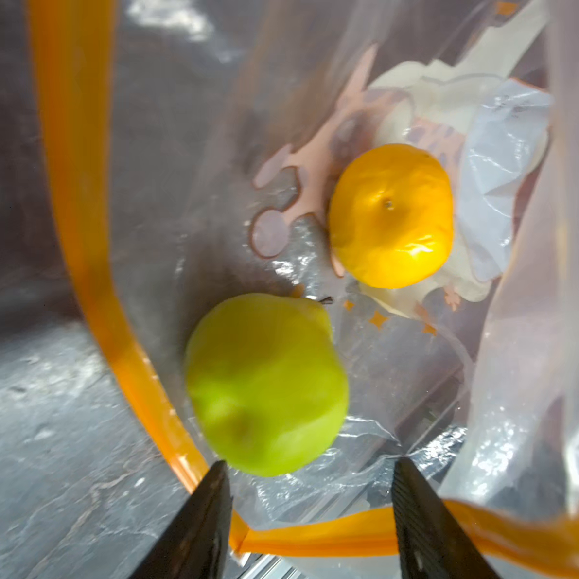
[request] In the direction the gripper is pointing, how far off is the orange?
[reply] That'd be 11.1 centimeters.
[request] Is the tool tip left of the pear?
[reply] nope
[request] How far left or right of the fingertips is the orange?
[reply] Estimate: 4.3 centimeters to the right.
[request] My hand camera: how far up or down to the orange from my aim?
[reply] Move 4.3 centimeters up.
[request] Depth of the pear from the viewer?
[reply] I'd say 12.8 centimeters.
